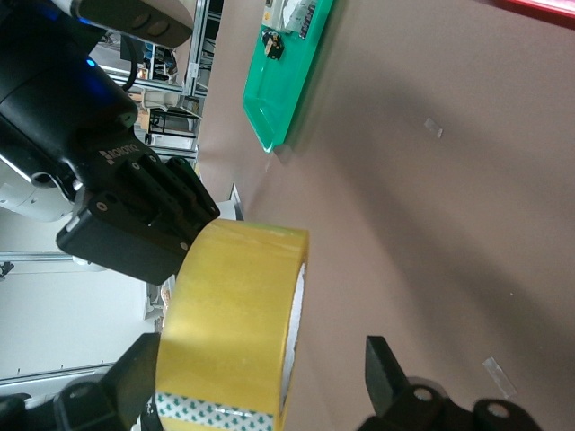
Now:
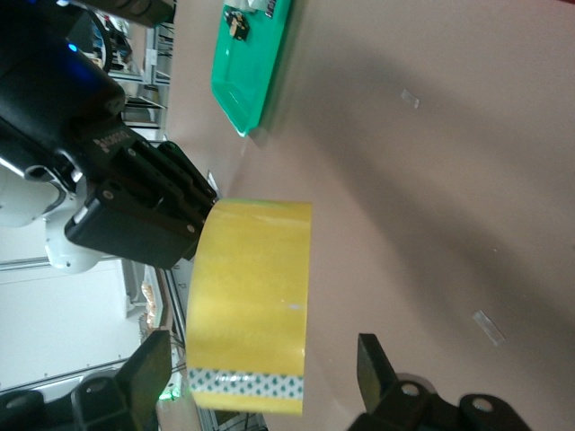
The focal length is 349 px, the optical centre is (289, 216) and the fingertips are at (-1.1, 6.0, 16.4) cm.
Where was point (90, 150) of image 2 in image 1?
[93, 161]
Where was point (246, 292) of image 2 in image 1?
[223, 318]
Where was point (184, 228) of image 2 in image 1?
[177, 245]
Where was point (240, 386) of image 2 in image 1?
[208, 417]
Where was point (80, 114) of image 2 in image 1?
[87, 126]
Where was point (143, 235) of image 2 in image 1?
[132, 246]
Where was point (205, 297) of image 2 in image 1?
[181, 319]
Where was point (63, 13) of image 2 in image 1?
[87, 30]
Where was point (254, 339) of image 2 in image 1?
[226, 369]
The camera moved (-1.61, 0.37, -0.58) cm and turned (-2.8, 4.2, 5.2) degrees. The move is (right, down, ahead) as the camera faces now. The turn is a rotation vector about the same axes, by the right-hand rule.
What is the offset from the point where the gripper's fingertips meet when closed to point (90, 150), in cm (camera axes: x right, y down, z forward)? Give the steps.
Same point in image 1: (93, 161)
Lens distortion: small
Without the rotation = (93, 161) rotated by (2.8, -4.2, -5.2) degrees = (51, 161)
Shift in x = 51 - 90 = -39 px
Pixels from centre = 51 - 289 = -238 px
Depth = (focal length × move right - pixels from centre × move ahead) / shift = (349 × (-1.61) - (-238) × (-0.58)) / (-39) = (-561.89 - 138.04) / (-39) = -699.93 / (-39) = 17.9 cm
Right of the camera ≈ -10.4 cm
Down from the camera ≈ -3.5 cm
Offset = (right, down, depth) - fingertips = (-10.4, -3.5, 17.9) - (-1.1, 6.0, 16.4) = (-9.3, -9.5, 1.5) cm
Would closing now pinch that exact spot? no
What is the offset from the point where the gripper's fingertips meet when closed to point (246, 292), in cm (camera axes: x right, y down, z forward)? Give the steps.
Same point in image 1: (223, 318)
Lens distortion: small
Without the rotation = (223, 318) rotated by (2.8, -4.2, -5.2) degrees = (206, 308)
Shift in x = 206 - 246 = -40 px
Pixels from centre = 206 - 289 = -83 px
Depth = (focal length × move right - pixels from centre × move ahead) / shift = (349 × (-1.61) - (-83) × (-0.58)) / (-40) = (-561.89 - 48.14) / (-40) = -610.03 / (-40) = 15.3 cm
Right of the camera = (x - centre x) × depth / focal length = (246 - 289) × 15.3 / 349 = -1.9 cm
Down from the camera = (y - centre y) × depth / focal length = (292 - 216) × 15.3 / 349 = 3.3 cm
Offset = (right, down, depth) - fingertips = (-1.9, 3.3, 15.3) - (-1.1, 6.0, 16.4) = (-0.8, -2.7, -1.1) cm
Would closing now pinch that exact spot? no
